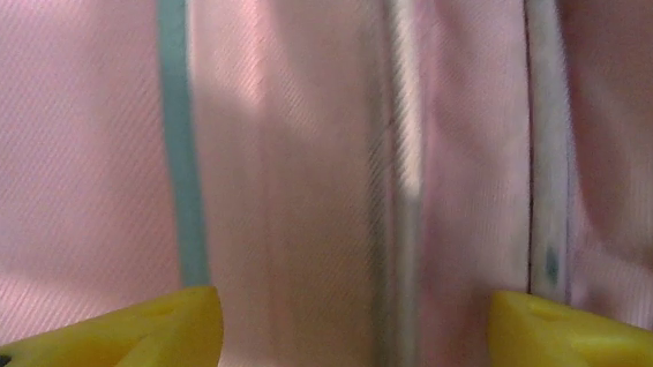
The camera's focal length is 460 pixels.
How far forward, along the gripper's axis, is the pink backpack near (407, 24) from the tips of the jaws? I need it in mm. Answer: 19 millimetres
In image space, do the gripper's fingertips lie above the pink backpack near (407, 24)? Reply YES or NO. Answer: NO
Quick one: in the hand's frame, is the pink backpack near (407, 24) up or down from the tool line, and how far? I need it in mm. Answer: 54 millimetres up
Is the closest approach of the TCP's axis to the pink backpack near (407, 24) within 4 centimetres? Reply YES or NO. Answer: NO
